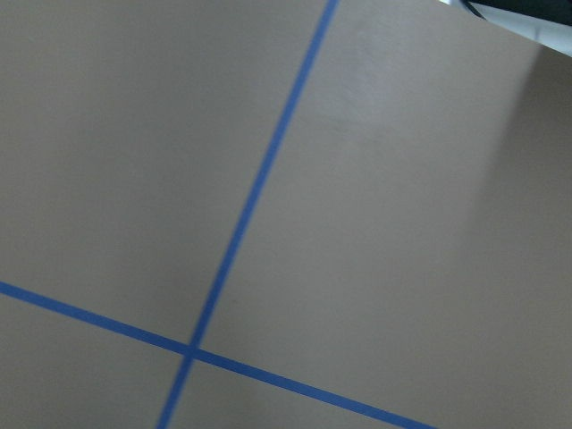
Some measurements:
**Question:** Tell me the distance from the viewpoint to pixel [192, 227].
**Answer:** 37.5 cm.

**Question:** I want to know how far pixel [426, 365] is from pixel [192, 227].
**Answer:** 25.6 cm.

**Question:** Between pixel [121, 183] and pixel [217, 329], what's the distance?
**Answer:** 15.8 cm.

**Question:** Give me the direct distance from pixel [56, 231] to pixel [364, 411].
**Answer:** 32.5 cm.

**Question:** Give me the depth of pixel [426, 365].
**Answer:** 39.3 cm.

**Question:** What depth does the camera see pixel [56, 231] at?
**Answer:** 36.7 cm.

